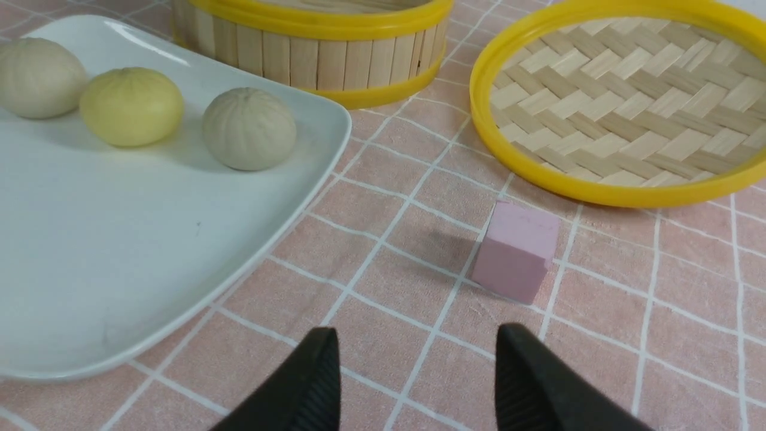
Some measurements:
> If a finger tracing straight across the picture must touch the yellow bun before the pink cube at (514, 259), does it start from the left or right?
left
> After the wrist spins the camera half a turn around its viewing axis, where would the pink cube at (514, 259) be relative to the yellow bun: right or left?
left
> In a top-to-bottom list of what's in the photo, would the pink cube at (514, 259) be placed ahead of the yellow bun?
no
